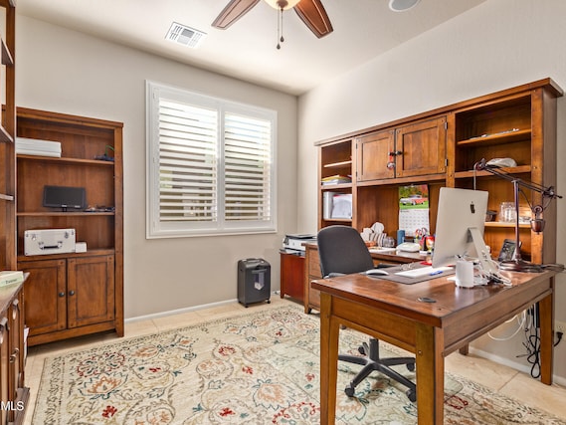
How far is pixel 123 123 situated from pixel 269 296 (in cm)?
256

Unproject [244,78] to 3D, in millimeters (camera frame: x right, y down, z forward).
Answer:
(-502, -1722, 3979)

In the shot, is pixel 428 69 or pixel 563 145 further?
pixel 428 69

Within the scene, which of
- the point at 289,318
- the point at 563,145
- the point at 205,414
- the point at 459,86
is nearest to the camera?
the point at 205,414

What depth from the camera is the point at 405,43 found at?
3.25 metres

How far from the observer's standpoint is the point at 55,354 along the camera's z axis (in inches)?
99.4

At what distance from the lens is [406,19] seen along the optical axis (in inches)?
113

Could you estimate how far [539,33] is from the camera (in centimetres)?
239

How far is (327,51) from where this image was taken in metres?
3.37

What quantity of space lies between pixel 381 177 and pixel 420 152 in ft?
1.44

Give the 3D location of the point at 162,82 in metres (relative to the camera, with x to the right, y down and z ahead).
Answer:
(-1.35, -1.46, 3.44)

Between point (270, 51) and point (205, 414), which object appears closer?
point (205, 414)

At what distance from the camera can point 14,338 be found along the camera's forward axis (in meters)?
1.66

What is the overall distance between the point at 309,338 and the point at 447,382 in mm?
1114

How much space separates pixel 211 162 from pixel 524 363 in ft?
11.5

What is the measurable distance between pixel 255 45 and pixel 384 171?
185 cm

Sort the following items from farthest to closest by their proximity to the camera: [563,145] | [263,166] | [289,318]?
1. [263,166]
2. [289,318]
3. [563,145]

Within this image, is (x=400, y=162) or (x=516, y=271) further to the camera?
(x=400, y=162)

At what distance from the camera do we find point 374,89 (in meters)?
3.59

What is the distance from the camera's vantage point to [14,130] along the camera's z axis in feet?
6.23

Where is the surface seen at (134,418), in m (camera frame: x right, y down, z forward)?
(-0.86, 1.19, 1.78)

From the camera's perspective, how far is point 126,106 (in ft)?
10.6

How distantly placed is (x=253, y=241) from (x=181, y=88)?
6.80 feet
